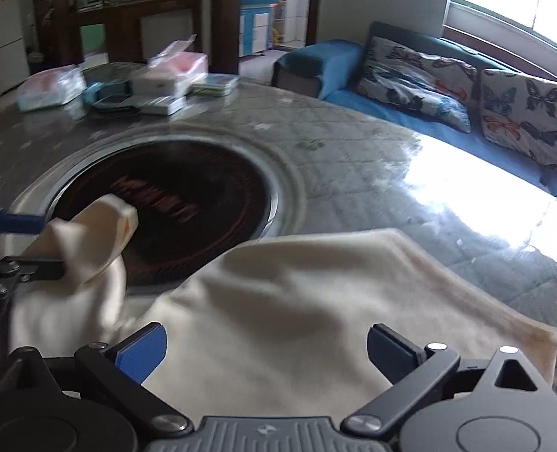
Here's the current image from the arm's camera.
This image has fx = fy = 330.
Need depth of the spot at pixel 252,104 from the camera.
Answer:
Close to 50.3 centimeters.
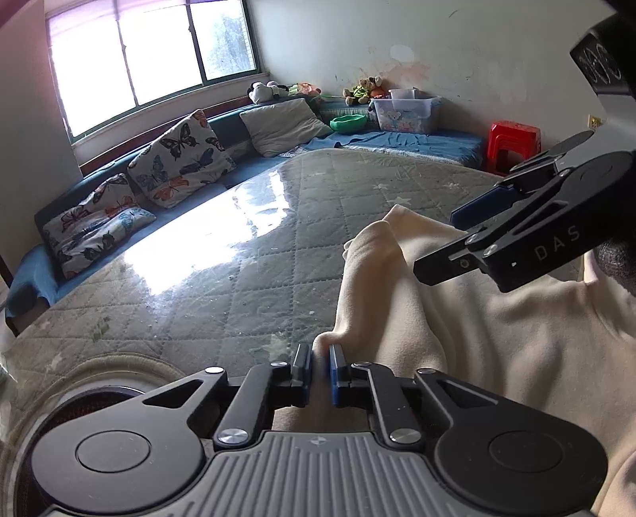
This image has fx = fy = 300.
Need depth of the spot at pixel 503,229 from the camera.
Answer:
Close to 10.5 centimeters.
